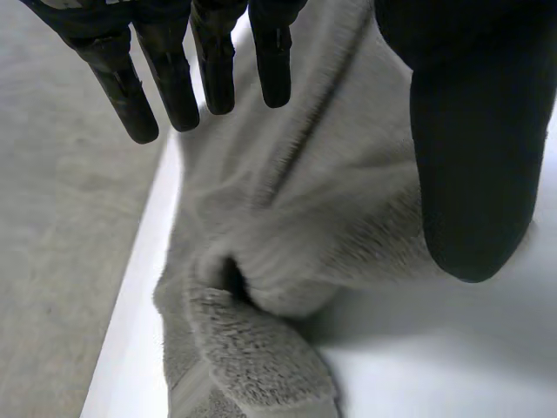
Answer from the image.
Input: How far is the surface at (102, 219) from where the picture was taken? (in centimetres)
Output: 65.1 centimetres
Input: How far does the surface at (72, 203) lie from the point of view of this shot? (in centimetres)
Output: 62.5 centimetres
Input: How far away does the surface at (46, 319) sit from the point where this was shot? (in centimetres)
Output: 57.4 centimetres
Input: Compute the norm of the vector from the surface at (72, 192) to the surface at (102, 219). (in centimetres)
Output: 7.1 centimetres
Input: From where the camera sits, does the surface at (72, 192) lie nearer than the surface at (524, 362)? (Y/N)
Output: N
